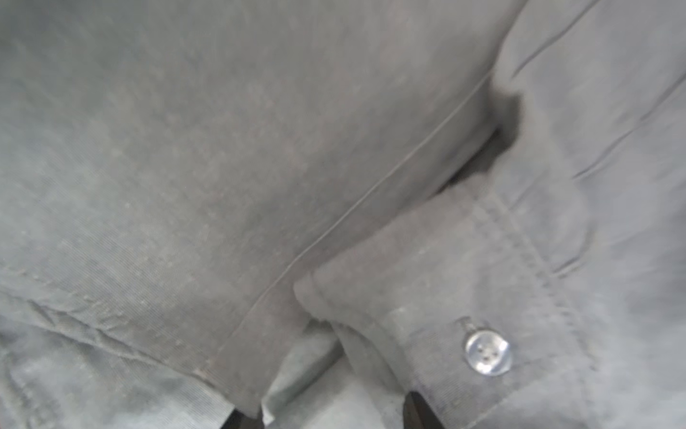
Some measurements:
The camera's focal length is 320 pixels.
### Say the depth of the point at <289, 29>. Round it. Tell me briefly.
The camera is separated from the point at <289, 29> by 8 cm.

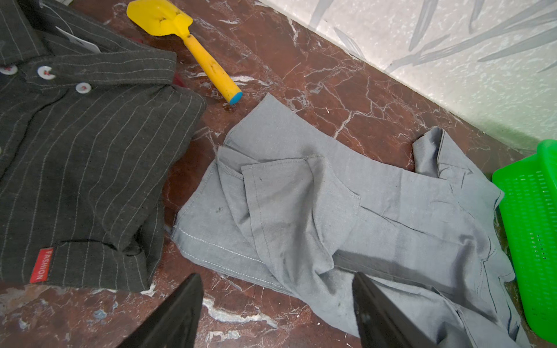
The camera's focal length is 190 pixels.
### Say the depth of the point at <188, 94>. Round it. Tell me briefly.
The camera is separated from the point at <188, 94> by 21 cm.

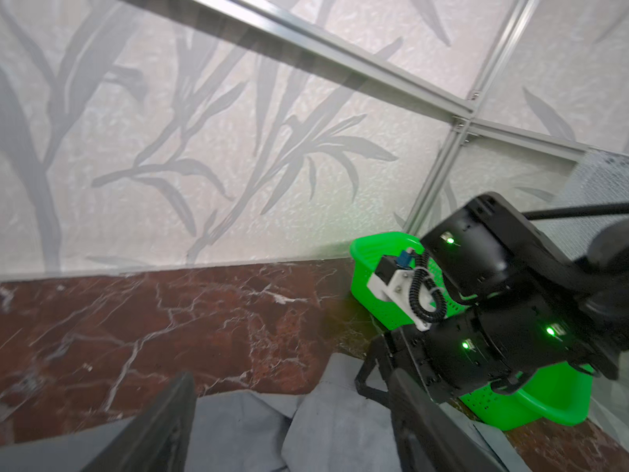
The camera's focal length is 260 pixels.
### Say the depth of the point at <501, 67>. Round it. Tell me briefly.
The camera is separated from the point at <501, 67> by 63 cm.

